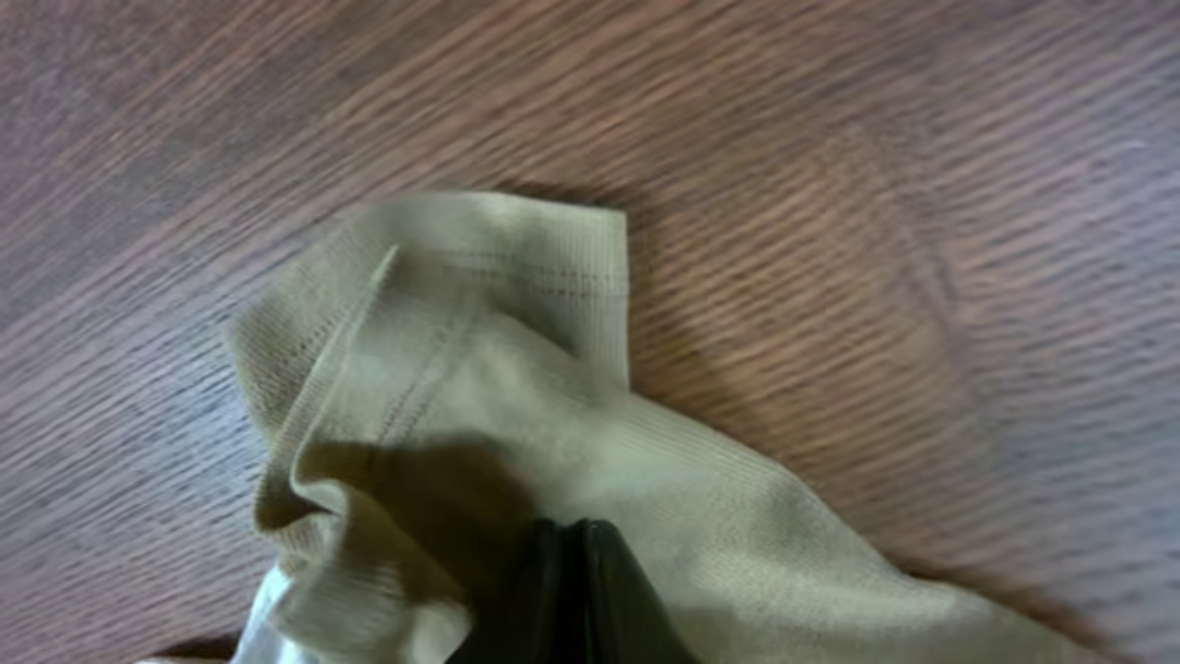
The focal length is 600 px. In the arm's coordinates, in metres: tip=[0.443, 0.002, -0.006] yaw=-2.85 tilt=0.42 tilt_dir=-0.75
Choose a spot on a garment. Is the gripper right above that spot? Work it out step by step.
Garment: pixel (448, 414)
Where the gripper would land: (591, 534)
Offset right in the image ≈ -0.026 m
Offset up in the image ≈ 0.019 m
Image right, in the arm's axes = (cos(yaw), sin(yaw)) = (cos(-2.85), sin(-2.85)) = (-0.958, -0.287)
Image up, in the arm's axes = (-sin(yaw), cos(yaw)) = (0.287, -0.958)
Move = offset right × image right + offset up × image up = -0.026 × (-0.958, -0.287) + 0.019 × (0.287, -0.958) = (0.030, -0.011) m
Goal = tip + move = (0.443, 0.002) + (0.030, -0.011) = (0.473, -0.009) m
Length of the move = √(0.030² + (-0.011)²) = 0.032 m
Lined up (within 0.02 m)? 0.032 ≥ 0.02, so no
